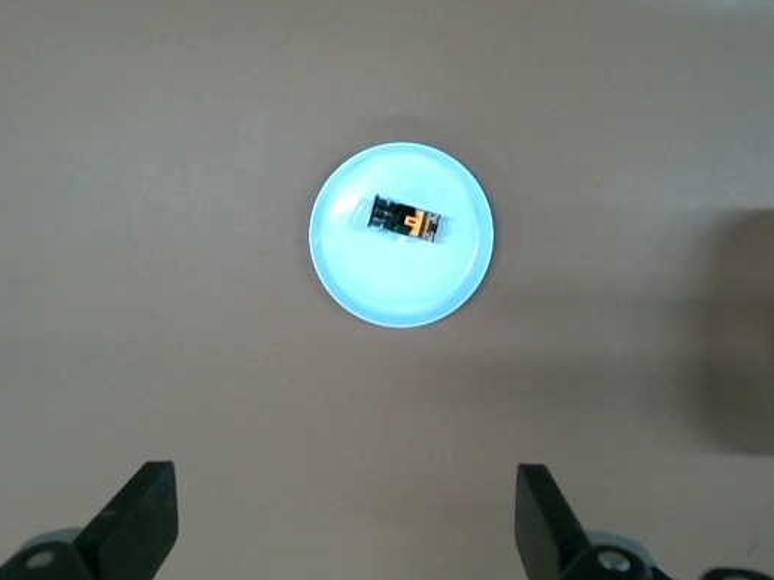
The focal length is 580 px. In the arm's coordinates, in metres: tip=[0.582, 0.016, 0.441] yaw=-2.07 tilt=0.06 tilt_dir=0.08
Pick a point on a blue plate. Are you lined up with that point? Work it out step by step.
Blue plate: pixel (349, 264)
Spot straight below the gripper: (386, 322)
Offset right in the image ≈ -0.037 m
Offset up in the image ≈ 0.060 m
Image right, in the arm's axes = (cos(yaw), sin(yaw)) = (cos(-2.07), sin(-2.07)) = (-0.479, -0.878)
Image up, in the arm's axes = (-sin(yaw), cos(yaw)) = (0.878, -0.479)
Move = offset right × image right + offset up × image up = -0.037 × (-0.479, -0.878) + 0.060 × (0.878, -0.479) = (0.070, 0.004) m
Target = tip + move = (0.582, 0.016) + (0.070, 0.004) = (0.652, 0.020) m
Length of the move = √(0.070² + 0.004²) = 0.070 m
Lined up (within 0.02 m)? 0.070 ≥ 0.02, so no
